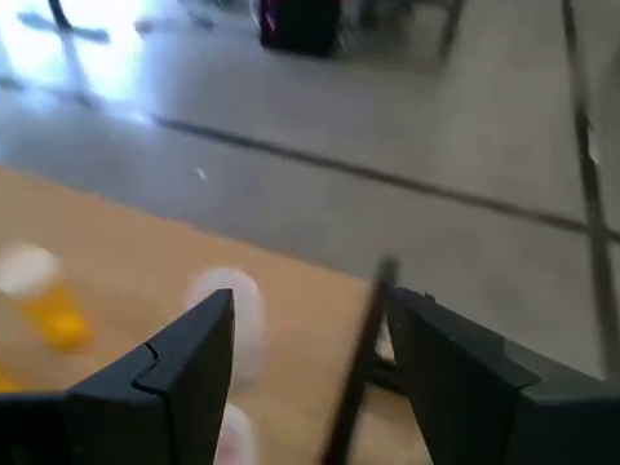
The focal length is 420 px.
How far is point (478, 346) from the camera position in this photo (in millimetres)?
74

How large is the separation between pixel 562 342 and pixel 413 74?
1761 millimetres

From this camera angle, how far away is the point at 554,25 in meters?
3.100

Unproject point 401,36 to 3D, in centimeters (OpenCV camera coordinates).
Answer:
(60.5, -131.4, 285.7)

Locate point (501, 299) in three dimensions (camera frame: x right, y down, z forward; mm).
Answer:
(624, 218, 1414)

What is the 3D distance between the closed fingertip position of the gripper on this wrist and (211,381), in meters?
0.038

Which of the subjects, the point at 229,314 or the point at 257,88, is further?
the point at 257,88

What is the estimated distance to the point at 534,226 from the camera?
1.662 m

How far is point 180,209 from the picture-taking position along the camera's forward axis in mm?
1660

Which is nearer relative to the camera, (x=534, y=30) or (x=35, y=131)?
(x=35, y=131)

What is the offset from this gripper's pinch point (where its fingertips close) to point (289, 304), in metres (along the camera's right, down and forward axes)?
(-0.015, 0.024, 0.140)

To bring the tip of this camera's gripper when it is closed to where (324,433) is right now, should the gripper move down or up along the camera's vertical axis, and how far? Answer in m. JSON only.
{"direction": "down", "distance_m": 0.078}

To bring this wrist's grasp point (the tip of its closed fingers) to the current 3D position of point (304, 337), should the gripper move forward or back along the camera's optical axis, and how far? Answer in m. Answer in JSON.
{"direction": "forward", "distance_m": 0.126}

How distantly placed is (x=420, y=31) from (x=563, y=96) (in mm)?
1040

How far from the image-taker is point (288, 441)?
0.199 meters

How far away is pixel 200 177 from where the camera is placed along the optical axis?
5.889ft

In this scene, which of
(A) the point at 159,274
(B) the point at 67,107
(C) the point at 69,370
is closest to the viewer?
(C) the point at 69,370

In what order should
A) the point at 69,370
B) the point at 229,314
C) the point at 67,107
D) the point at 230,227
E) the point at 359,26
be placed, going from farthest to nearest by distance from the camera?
1. the point at 359,26
2. the point at 67,107
3. the point at 230,227
4. the point at 69,370
5. the point at 229,314

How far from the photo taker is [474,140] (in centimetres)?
207.9

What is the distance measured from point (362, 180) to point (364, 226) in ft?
0.907

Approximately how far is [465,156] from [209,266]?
1.913 metres

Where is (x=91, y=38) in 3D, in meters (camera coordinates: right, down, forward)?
(-1.459, -1.295, 2.669)

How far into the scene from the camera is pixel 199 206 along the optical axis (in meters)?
1.677

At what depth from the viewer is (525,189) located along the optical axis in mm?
1829

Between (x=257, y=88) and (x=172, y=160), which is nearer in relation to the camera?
(x=172, y=160)

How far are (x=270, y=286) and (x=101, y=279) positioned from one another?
0.347ft

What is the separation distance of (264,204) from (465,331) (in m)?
1.639
